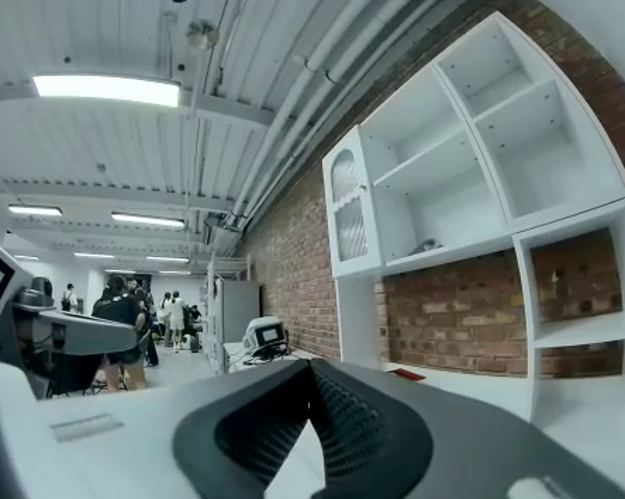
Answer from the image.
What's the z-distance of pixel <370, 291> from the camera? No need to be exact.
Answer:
102 cm
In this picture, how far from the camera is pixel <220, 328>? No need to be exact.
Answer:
244 cm
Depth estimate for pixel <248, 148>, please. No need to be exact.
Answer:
223 cm
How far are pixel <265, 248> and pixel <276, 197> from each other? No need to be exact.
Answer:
70 cm
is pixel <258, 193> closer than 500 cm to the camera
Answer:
yes
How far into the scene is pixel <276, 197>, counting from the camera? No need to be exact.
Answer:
261 cm
